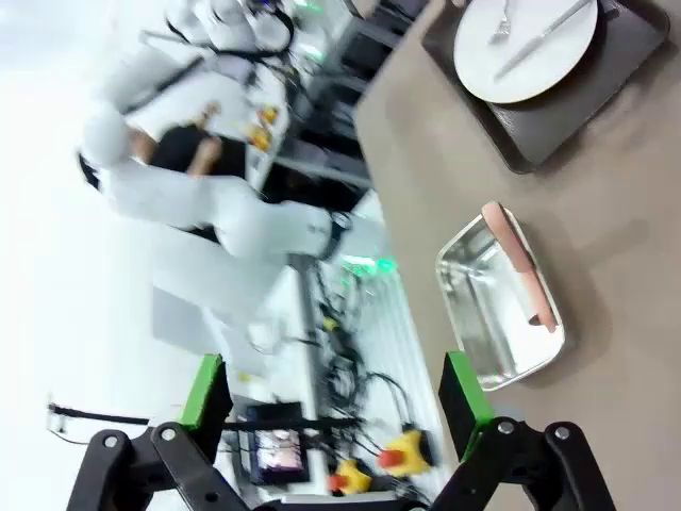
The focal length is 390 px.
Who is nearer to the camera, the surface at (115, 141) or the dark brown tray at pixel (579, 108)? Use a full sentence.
Looking at the surface at (115, 141) and the dark brown tray at pixel (579, 108), what sits nearer the lens is the dark brown tray at pixel (579, 108).
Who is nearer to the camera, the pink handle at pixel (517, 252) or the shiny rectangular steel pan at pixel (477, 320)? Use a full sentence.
Looking at the pink handle at pixel (517, 252) and the shiny rectangular steel pan at pixel (477, 320), what sits nearer the lens is the pink handle.
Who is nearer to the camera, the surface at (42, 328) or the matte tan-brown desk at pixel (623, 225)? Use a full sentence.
Looking at the surface at (42, 328) and the matte tan-brown desk at pixel (623, 225), what sits nearer the lens is the matte tan-brown desk at pixel (623, 225).
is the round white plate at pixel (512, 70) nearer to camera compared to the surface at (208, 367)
no
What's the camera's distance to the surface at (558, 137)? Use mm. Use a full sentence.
The range from the camera to the surface at (558, 137) is 390 mm.
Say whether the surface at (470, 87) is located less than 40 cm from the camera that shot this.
no
